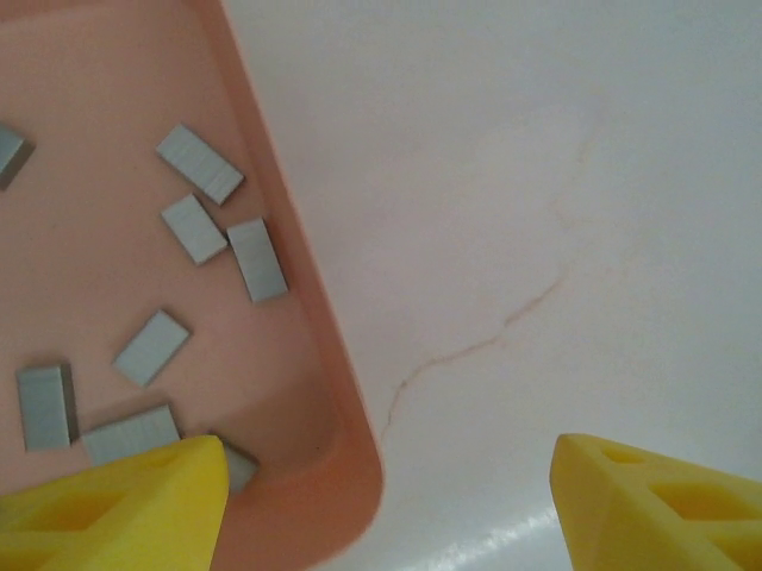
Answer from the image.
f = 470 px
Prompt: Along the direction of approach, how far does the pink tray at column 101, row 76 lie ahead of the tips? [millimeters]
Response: 92 mm.

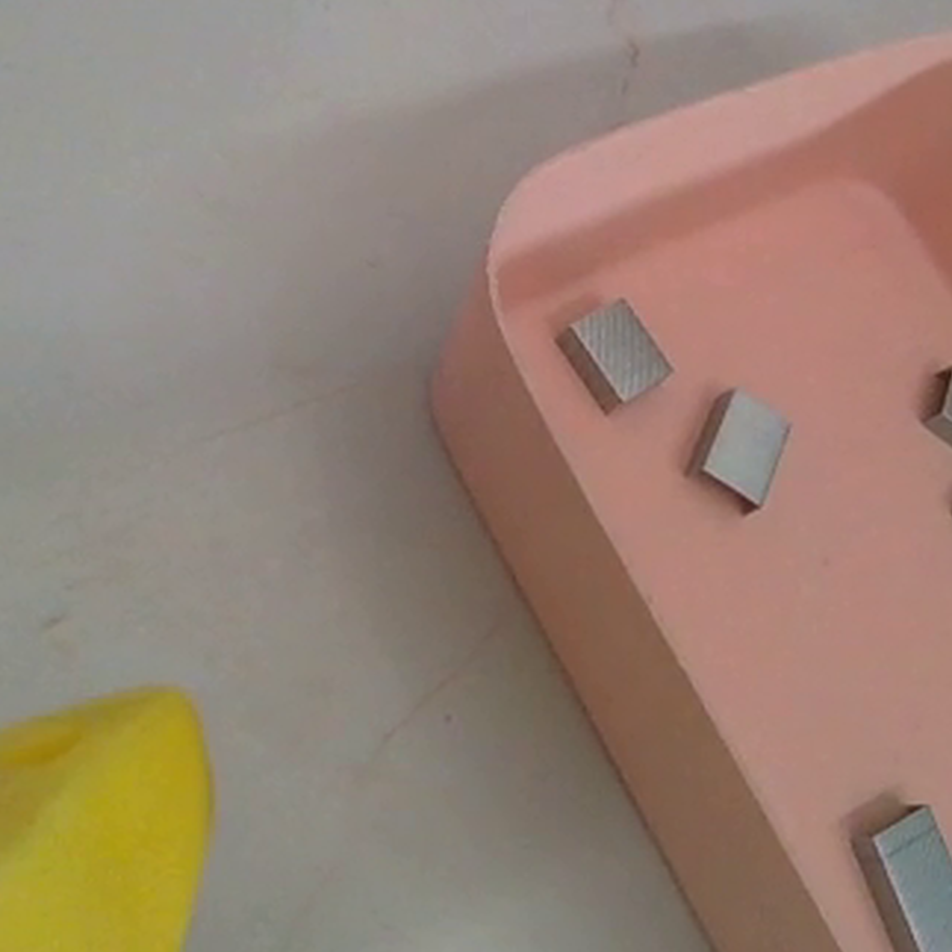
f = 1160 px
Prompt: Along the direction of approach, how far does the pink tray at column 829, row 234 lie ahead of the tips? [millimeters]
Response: 147 mm.

